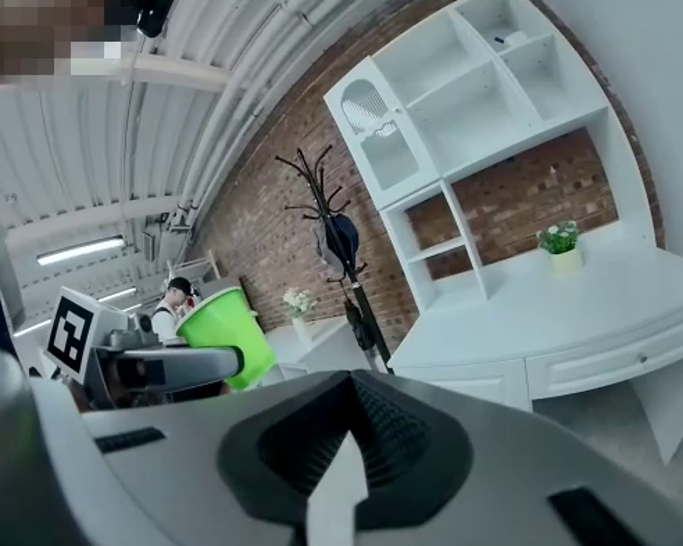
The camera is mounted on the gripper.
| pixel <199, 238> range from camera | 3.20 m |
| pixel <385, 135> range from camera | 0.76 m |
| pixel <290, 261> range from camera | 1.85 m |
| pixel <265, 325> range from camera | 2.49 m |
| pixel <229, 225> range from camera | 2.39 m |
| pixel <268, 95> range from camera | 1.29 m |
